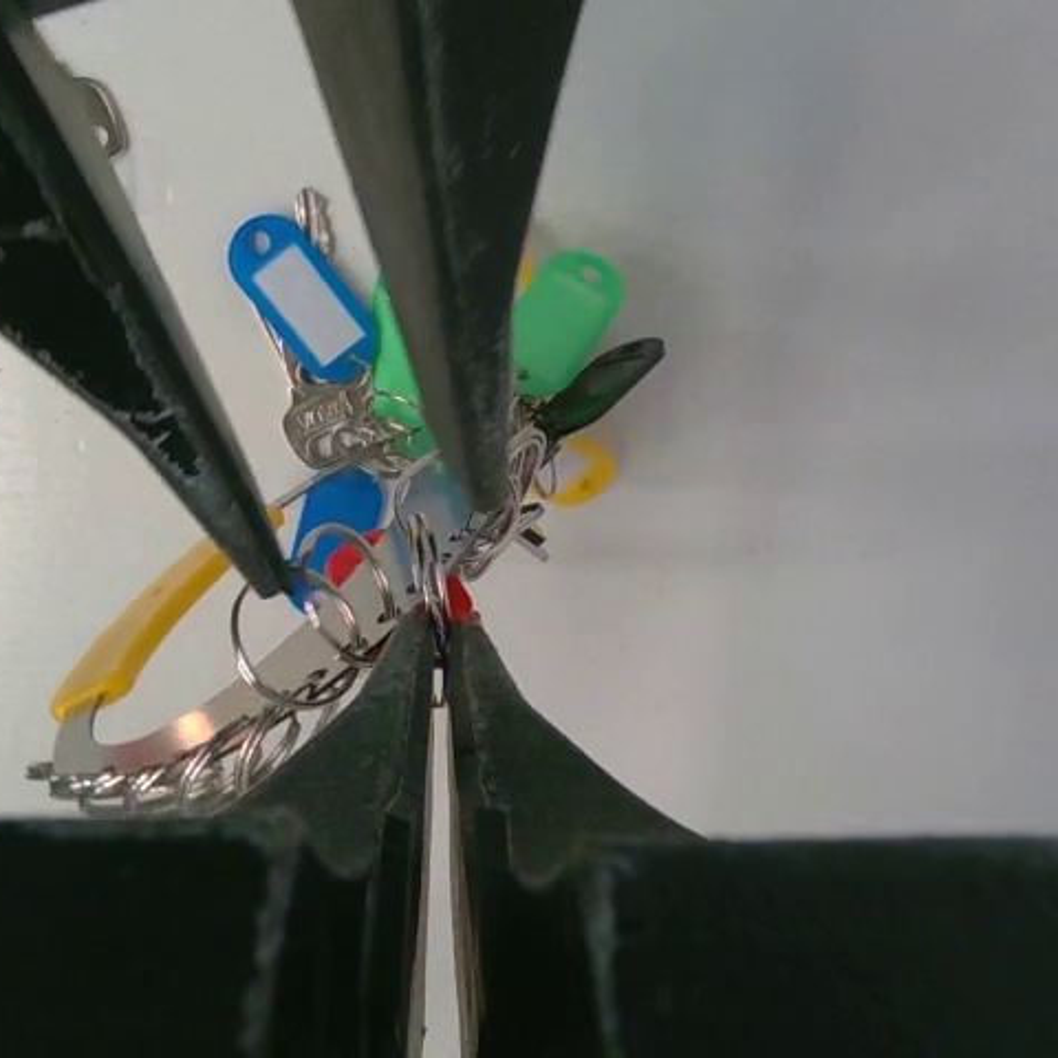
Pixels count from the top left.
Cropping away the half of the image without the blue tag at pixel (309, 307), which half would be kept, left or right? left
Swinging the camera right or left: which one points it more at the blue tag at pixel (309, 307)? left
